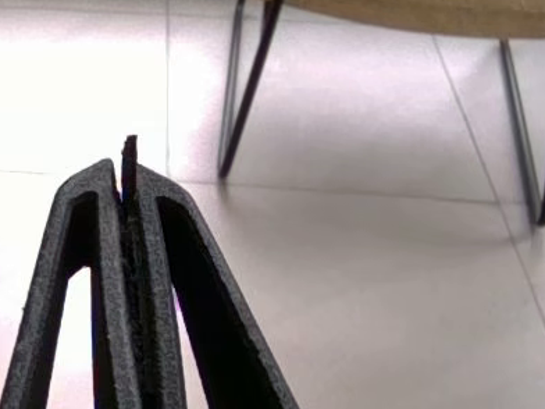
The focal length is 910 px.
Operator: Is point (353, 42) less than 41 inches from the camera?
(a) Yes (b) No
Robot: (b) No
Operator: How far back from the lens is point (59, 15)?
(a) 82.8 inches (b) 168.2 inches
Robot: (a) 82.8 inches
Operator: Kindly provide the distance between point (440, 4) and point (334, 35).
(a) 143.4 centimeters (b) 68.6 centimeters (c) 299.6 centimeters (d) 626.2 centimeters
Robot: (b) 68.6 centimeters
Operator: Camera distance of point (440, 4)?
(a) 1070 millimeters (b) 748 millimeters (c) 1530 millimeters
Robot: (c) 1530 millimeters
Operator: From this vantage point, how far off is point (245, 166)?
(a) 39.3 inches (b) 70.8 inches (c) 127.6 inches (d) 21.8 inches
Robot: (b) 70.8 inches
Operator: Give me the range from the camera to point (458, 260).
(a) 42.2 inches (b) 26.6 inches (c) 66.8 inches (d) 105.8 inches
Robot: (c) 66.8 inches
